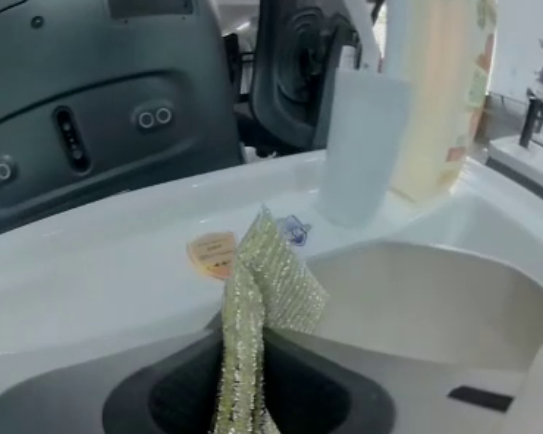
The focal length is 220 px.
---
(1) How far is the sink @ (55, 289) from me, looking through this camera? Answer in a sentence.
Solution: The depth of the sink @ (55, 289) is 4.2 inches.
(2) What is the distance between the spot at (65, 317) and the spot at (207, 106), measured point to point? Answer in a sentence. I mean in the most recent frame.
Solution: The spot at (65, 317) and the spot at (207, 106) are 12.8 inches apart.
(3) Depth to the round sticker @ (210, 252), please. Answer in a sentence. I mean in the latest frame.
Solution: The distance from the camera to the round sticker @ (210, 252) is 6.0 inches.
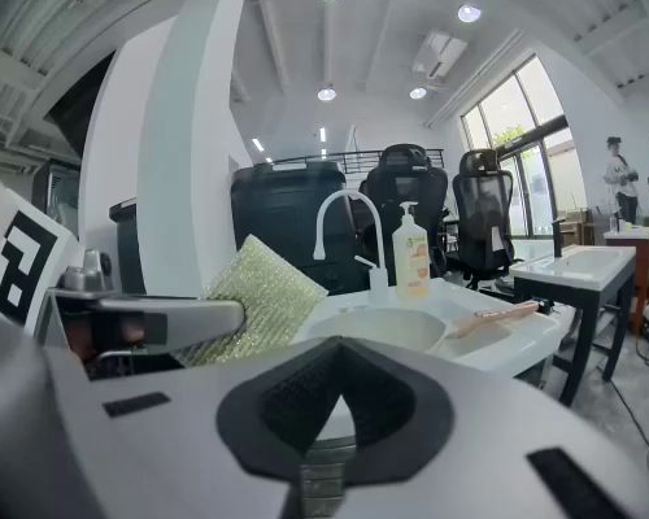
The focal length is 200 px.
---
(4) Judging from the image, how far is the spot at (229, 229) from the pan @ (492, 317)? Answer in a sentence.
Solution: The estimated distance from the pan @ (492, 317) to the spot at (229, 229) is 31.2 inches.
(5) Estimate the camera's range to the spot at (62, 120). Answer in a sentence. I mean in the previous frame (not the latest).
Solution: The spot at (62, 120) lies at roughly 7.4 inches from the camera.
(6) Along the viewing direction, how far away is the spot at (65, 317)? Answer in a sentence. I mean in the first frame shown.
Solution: In camera coordinates, the spot at (65, 317) has a depth of 3.9 inches.
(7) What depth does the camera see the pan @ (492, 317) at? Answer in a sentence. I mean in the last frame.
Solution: Seen from the camera, the pan @ (492, 317) lies at a depth of 11.8 inches.
